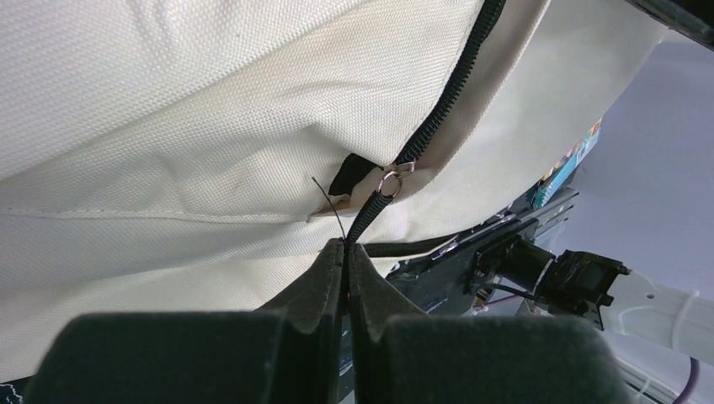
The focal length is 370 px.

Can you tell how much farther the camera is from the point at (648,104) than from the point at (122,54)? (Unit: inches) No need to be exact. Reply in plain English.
The point at (648,104) sits 21 inches further back.
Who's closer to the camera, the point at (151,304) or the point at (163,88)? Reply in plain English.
The point at (163,88) is nearer.
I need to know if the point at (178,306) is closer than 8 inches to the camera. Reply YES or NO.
YES
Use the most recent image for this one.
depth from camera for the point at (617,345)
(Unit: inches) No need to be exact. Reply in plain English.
It's about 27 inches away.
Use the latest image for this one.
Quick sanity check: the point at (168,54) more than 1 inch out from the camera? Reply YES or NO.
YES
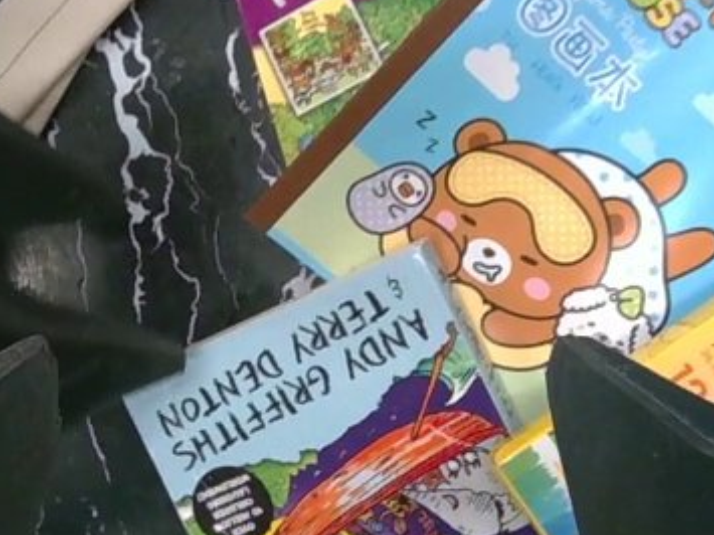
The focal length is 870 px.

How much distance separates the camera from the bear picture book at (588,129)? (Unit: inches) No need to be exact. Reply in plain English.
Roughly 12 inches from the viewpoint.
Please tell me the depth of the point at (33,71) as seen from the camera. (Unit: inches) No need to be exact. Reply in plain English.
15 inches.
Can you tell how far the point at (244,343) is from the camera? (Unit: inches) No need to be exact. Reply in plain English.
About 13 inches.
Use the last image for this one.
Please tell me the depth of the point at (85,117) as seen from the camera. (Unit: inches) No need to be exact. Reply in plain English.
About 15 inches.
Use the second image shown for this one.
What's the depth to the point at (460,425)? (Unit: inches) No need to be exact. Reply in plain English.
12 inches, roughly.
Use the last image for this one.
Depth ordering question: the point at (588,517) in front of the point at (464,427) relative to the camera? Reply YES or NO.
YES
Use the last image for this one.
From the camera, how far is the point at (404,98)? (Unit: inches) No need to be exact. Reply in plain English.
12 inches or so.
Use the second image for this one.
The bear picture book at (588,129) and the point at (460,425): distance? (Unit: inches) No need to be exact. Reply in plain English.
Approximately 4 inches.
